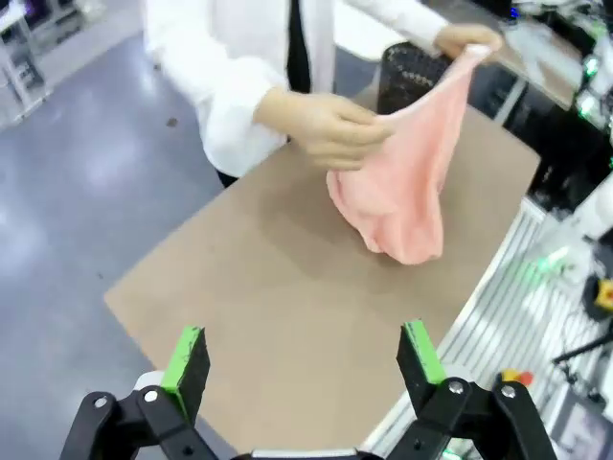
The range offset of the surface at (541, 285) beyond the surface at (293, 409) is 28.9 cm.
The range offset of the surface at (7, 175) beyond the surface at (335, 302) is 120.6 cm.
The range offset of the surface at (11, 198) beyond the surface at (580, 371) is 109.1 cm.
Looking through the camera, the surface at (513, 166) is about 93.3 cm away.
